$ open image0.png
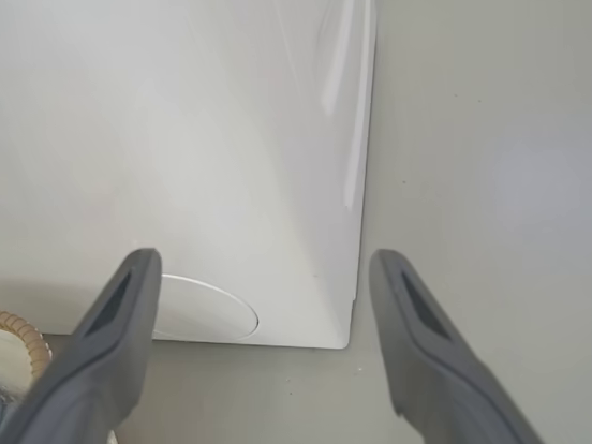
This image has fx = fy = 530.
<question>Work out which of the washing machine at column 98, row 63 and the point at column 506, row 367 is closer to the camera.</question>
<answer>The washing machine at column 98, row 63.</answer>
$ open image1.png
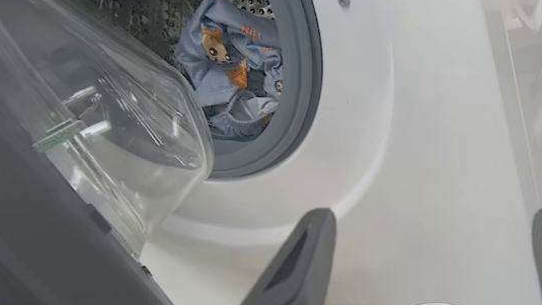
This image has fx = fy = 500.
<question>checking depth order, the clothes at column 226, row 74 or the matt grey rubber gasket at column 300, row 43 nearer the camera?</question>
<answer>The matt grey rubber gasket.</answer>
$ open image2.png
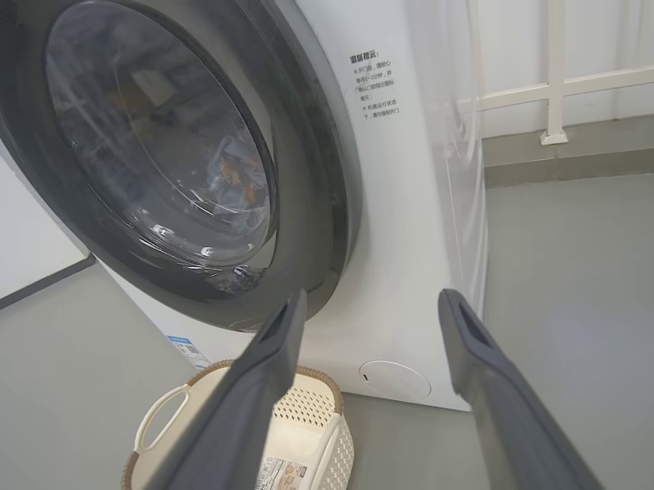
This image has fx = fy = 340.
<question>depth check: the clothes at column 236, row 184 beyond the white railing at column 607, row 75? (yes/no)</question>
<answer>No.</answer>
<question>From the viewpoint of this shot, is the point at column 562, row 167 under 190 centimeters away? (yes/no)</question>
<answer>Yes.</answer>
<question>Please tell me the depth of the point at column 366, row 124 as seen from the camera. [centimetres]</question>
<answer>24.7 centimeters.</answer>
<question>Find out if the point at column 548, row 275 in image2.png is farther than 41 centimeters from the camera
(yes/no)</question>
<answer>Yes.</answer>
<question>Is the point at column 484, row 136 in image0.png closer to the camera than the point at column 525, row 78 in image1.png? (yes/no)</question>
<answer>No.</answer>
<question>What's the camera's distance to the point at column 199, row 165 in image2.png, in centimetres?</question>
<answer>46.7 centimeters.</answer>
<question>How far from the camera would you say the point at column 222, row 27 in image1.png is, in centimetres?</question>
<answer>48.5 centimeters.</answer>
